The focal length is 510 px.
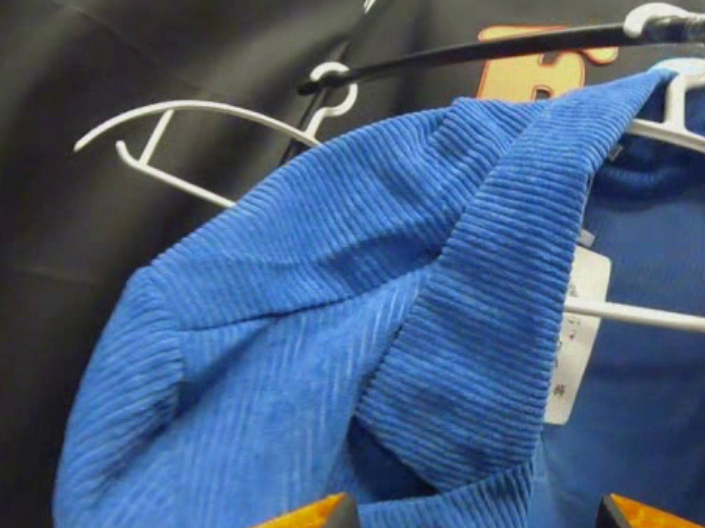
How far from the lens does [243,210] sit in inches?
7.47

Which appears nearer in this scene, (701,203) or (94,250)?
(701,203)

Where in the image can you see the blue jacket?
(365,319)

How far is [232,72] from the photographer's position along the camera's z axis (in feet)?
2.79

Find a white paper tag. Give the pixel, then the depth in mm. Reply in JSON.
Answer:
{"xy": [571, 356], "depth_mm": 196}

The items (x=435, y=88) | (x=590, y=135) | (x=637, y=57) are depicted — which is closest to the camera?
(x=590, y=135)

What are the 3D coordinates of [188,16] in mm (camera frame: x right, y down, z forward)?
(-310, -463, 728)

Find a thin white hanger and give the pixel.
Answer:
[677,135]

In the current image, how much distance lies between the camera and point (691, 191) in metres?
0.18

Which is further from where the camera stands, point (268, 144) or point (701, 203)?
point (268, 144)

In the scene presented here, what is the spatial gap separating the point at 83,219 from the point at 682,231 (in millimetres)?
775

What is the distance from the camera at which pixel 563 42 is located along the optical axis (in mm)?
258

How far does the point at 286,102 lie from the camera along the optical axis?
981mm

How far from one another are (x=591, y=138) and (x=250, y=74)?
0.86 meters

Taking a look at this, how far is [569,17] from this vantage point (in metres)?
0.79

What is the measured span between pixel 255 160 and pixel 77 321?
1.574ft

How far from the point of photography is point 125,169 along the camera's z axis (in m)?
0.74

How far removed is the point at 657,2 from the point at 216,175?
0.93 m

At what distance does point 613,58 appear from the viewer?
71.7cm

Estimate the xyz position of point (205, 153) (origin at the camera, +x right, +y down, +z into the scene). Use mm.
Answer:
(-274, -218, 860)
